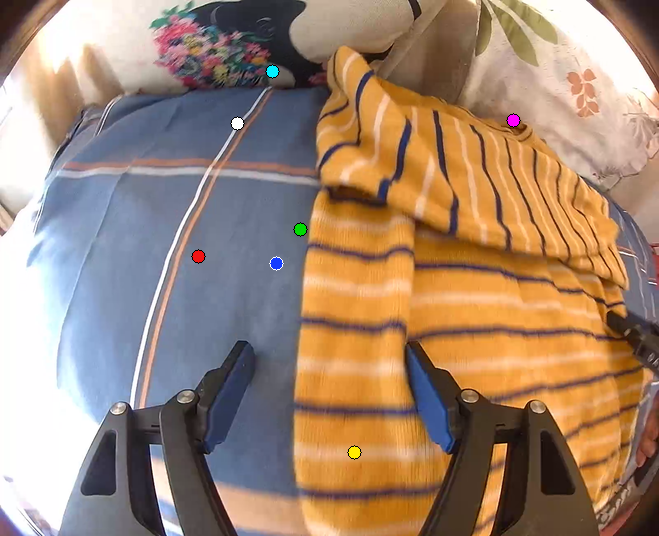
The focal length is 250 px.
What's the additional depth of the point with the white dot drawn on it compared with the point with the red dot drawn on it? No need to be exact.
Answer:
The point with the white dot drawn on it sits 5cm further back.
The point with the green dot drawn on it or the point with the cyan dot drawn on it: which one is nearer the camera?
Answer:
Looks like the point with the green dot drawn on it.
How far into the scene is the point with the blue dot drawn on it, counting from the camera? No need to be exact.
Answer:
Estimated at 14cm.
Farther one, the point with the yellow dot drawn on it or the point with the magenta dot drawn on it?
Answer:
My answer is the point with the magenta dot drawn on it.
